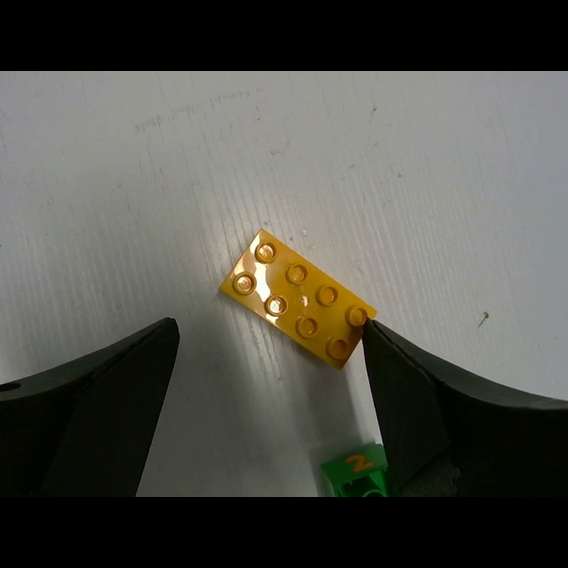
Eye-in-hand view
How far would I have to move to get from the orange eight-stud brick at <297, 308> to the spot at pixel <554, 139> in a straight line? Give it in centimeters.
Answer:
distance from the orange eight-stud brick at <297, 308> to the spot at pixel <554, 139> is roughly 18.8 centimetres
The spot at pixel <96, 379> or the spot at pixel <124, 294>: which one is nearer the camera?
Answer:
Of the spot at pixel <96, 379> and the spot at pixel <124, 294>, the lower depth value goes to the spot at pixel <96, 379>.
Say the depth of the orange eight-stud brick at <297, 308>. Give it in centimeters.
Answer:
The orange eight-stud brick at <297, 308> sits 14.8 centimetres from the camera.
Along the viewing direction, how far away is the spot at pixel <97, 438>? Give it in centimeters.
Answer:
The distance from the camera to the spot at pixel <97, 438> is 8.6 centimetres.
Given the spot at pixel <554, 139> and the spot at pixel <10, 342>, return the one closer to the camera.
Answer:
Checking the spot at pixel <554, 139> against the spot at pixel <10, 342>, the one with less depth is the spot at pixel <10, 342>.
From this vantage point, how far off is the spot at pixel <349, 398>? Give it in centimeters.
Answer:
The spot at pixel <349, 398> is at a depth of 16.9 centimetres.
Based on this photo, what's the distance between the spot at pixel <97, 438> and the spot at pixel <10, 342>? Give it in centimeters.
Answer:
Measured in 3D, the distance from the spot at pixel <97, 438> to the spot at pixel <10, 342> is 8.8 centimetres.
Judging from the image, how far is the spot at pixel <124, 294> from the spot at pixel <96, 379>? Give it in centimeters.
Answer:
The distance from the spot at pixel <124, 294> to the spot at pixel <96, 379> is 7.3 centimetres.
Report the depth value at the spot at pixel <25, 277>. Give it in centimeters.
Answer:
Relative to the camera, the spot at pixel <25, 277> sits at a depth of 14.4 centimetres.
